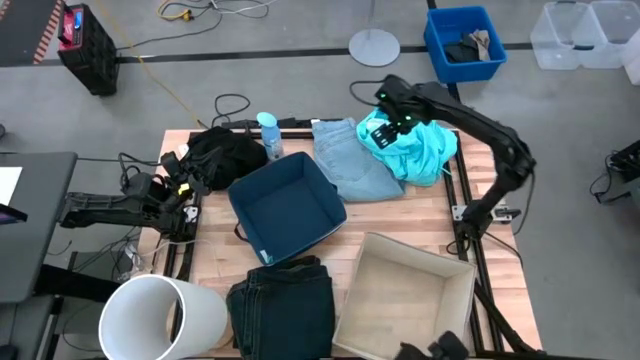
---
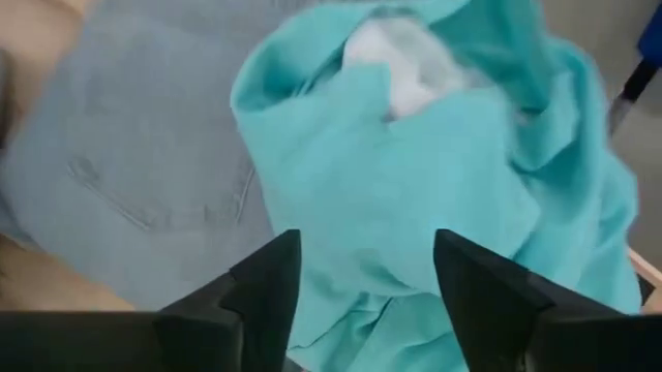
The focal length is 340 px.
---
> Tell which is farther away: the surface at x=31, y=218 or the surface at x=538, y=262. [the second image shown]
the surface at x=31, y=218
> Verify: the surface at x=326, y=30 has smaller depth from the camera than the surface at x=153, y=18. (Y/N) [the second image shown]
Y
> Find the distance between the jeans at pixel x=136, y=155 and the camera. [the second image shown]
23.7 centimetres
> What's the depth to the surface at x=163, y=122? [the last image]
23.4 centimetres
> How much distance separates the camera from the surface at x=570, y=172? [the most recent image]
21.6 centimetres
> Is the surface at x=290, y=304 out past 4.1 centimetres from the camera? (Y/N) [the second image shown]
Y
